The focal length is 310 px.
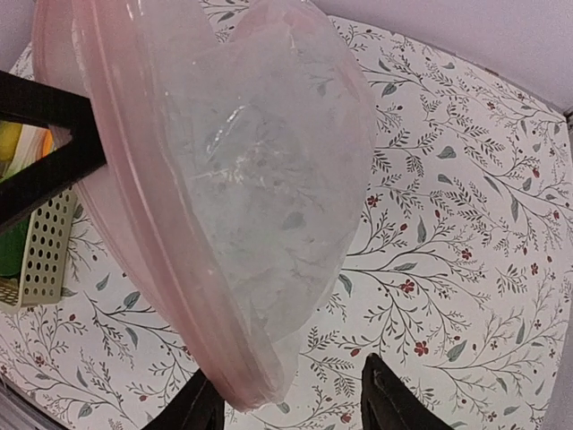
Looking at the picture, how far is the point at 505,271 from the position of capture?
1.065 ft

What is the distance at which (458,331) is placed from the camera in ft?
1.01

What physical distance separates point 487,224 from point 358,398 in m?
0.27

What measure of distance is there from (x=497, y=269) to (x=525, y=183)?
14.5 cm

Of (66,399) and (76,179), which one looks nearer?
(76,179)

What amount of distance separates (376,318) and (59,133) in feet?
1.06

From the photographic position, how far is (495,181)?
0.35 meters

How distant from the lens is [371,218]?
0.34 meters

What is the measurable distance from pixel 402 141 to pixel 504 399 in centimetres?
37.5

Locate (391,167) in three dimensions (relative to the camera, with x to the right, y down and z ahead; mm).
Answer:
(126, -56, 355)

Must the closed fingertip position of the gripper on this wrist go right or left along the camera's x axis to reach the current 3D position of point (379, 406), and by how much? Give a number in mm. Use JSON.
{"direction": "right", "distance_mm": 25}

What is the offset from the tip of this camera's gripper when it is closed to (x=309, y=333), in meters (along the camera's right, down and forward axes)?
(0.021, 0.074, 0.213)

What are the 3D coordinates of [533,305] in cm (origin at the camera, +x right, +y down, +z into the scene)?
(33.7, 12.5, 31.3)

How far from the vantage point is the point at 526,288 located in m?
0.32

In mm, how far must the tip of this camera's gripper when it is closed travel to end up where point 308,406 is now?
249

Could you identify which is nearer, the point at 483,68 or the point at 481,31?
the point at 481,31

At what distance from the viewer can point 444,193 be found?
0.35 m

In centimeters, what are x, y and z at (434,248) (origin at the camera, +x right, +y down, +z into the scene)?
(17.3, 4.1, 33.1)

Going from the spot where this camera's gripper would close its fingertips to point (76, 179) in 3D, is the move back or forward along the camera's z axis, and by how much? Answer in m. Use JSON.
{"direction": "back", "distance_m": 0.021}

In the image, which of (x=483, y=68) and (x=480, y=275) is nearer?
(x=480, y=275)

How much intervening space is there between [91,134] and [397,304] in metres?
0.32

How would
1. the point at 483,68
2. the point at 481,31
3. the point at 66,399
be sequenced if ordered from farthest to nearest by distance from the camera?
1. the point at 483,68
2. the point at 481,31
3. the point at 66,399

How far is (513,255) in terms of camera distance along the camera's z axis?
1.081ft

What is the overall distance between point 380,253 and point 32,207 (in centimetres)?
32.0

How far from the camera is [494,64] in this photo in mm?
410

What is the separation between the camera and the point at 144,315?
0.31 meters

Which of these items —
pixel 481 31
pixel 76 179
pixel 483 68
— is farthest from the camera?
pixel 483 68
